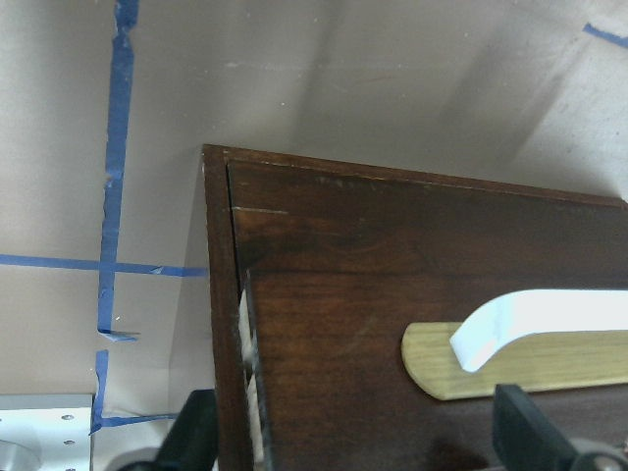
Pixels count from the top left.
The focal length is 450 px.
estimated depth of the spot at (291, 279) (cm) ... 19.6
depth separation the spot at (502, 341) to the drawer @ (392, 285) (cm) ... 4.3
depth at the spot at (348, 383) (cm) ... 16.4
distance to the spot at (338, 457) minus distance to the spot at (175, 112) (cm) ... -10.3
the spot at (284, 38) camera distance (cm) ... 23.0
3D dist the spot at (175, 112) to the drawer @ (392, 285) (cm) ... 14.8
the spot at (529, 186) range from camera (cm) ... 34.1
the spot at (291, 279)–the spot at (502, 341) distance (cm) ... 8.6
